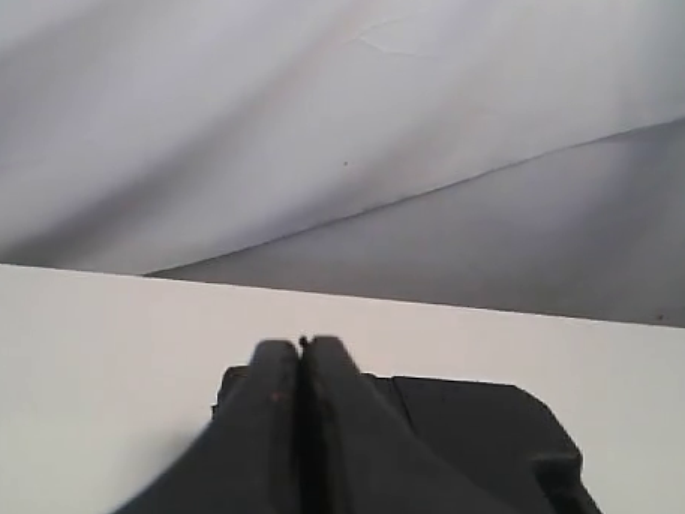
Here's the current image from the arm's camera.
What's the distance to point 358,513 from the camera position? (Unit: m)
0.069 metres
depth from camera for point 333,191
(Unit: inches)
38.0 inches
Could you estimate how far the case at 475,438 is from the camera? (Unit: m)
0.451 metres
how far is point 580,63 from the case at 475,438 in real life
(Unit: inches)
26.3 inches
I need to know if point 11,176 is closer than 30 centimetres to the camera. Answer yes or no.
no
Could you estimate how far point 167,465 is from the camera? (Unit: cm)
46.2 centimetres
